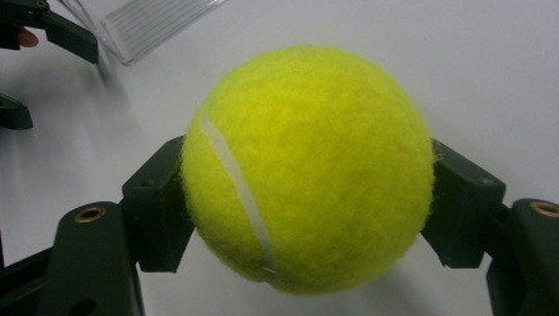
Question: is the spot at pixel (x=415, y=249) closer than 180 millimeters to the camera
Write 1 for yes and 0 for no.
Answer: 1

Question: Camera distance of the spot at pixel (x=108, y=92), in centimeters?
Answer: Around 25.6 centimeters.

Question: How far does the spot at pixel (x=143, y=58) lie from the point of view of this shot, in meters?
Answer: Around 0.266 meters.

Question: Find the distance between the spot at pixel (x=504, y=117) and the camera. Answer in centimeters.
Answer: Its depth is about 15.9 centimeters.

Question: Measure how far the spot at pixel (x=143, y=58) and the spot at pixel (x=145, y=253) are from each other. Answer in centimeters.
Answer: Roughly 24.2 centimeters in a straight line.

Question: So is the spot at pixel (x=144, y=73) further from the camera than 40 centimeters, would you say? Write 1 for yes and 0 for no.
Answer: 0

